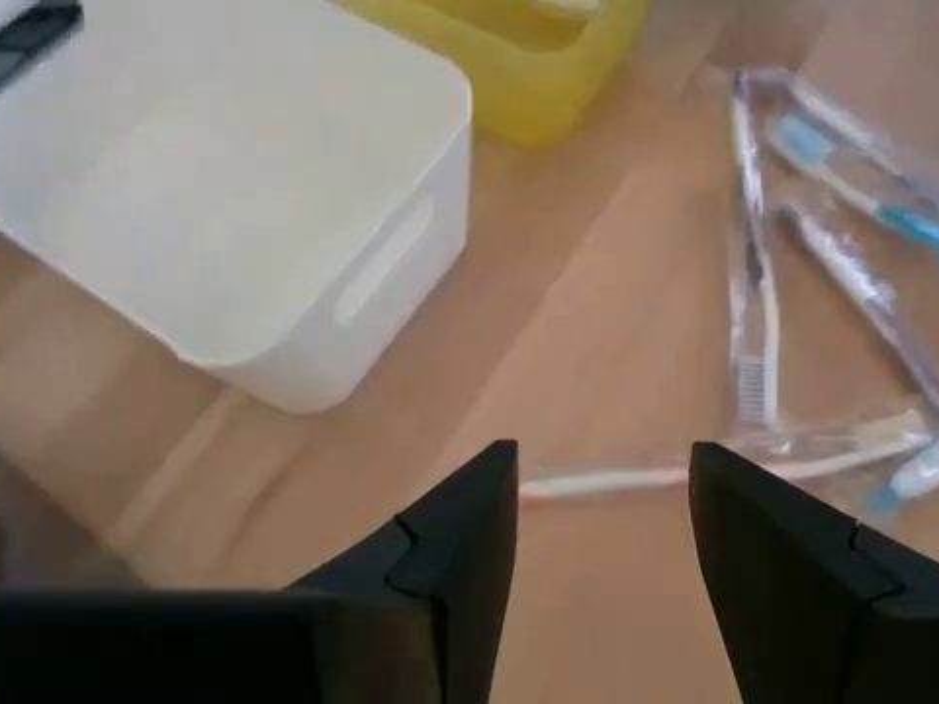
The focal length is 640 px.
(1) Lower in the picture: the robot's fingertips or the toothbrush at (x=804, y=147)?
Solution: The robot's fingertips.
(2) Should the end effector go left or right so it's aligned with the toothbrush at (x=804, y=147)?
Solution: Right.
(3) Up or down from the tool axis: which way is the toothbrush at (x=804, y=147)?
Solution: Up.
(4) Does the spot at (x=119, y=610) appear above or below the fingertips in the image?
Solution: Below.
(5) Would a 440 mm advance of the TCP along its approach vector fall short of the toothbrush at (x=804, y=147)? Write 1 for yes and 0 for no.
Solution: 0
